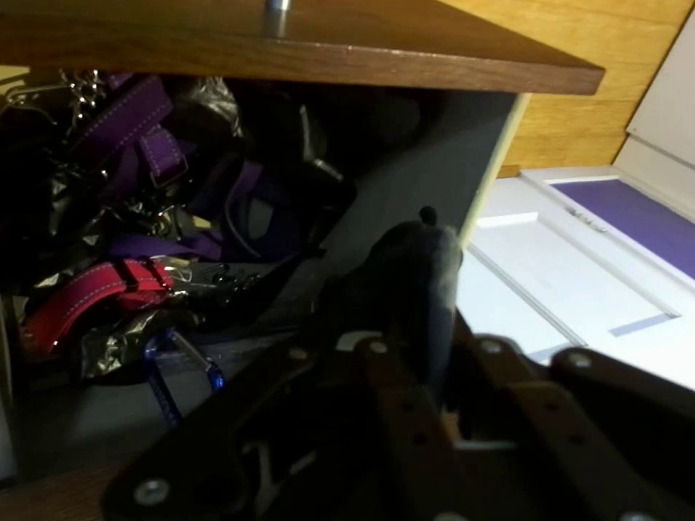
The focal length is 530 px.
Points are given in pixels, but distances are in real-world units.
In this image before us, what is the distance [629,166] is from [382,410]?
96.32 inches

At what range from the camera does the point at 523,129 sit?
1931mm

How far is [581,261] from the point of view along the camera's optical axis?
61.64 inches

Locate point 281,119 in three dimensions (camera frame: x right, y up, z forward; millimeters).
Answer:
(-47, 101, 380)

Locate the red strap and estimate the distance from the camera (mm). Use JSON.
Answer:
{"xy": [83, 293], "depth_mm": 348}

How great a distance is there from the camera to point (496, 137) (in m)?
0.328

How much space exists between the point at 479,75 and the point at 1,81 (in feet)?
0.916

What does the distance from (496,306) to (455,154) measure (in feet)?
3.269

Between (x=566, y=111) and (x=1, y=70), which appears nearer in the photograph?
(x=1, y=70)

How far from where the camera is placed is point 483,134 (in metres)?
0.334

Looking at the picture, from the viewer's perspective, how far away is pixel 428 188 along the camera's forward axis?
0.380 meters

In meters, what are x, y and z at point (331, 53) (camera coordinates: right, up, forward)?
(-0.007, 0.085, 0.218)

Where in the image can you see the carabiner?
(163, 391)

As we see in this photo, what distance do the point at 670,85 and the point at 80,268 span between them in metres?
2.330

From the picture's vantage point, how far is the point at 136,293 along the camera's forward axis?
371 millimetres

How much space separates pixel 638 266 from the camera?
161.3cm

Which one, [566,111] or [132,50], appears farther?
[566,111]

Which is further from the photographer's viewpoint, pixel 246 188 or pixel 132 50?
pixel 246 188

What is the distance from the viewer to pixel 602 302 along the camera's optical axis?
4.611 feet
